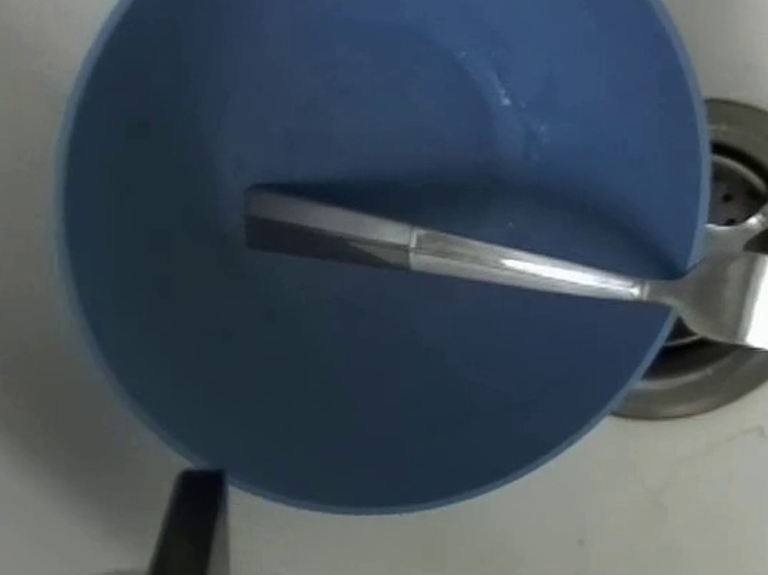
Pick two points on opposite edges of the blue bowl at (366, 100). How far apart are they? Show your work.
Real span ≈ 16.4 cm
Edges: (59, 189), (708, 189)
Span in the image = 708 - 59 = 649 px
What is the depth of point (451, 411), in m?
0.32
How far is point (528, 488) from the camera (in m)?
0.38
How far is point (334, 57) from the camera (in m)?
0.31
